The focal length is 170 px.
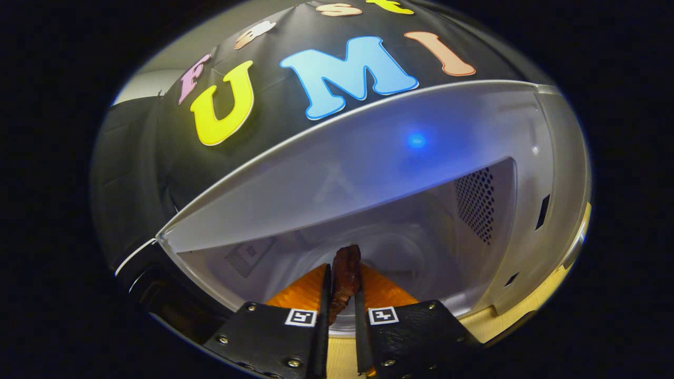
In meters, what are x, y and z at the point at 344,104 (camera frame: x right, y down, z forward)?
(0.005, -0.273, 0.387)

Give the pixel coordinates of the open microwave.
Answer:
(368,158)

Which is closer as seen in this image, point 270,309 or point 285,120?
point 270,309

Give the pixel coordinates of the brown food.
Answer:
(345, 277)

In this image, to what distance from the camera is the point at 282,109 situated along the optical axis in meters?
0.40

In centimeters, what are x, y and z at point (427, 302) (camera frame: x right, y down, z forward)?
(4.6, 6.5, 6.7)

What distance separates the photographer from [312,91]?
379mm

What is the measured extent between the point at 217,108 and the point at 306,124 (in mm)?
347

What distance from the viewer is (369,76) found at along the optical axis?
35.3cm

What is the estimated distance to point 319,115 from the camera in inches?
15.75

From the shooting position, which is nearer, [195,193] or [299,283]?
[299,283]

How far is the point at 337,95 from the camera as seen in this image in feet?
1.25

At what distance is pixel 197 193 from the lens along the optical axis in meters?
0.48

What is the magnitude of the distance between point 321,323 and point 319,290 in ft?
0.11

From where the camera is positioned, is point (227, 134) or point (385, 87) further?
point (227, 134)

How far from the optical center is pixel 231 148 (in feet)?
1.40

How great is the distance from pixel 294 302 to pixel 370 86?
507mm

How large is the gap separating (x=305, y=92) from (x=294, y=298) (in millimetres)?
498

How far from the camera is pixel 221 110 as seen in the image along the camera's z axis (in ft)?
1.27
